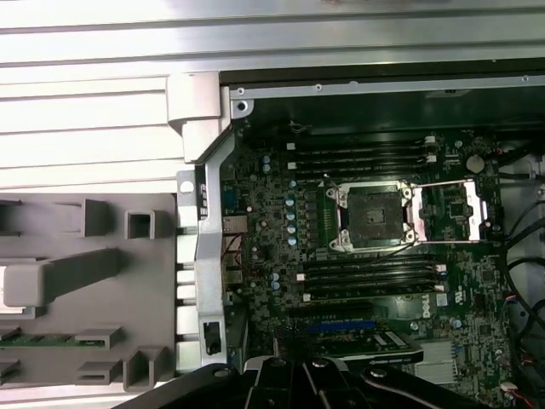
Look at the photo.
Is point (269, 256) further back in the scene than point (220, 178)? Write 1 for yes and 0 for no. 1
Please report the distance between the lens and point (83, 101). 0.382 m
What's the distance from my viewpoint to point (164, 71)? 0.385 m
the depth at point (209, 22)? 0.387 m
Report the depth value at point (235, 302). 0.353 m
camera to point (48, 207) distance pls 0.372 m
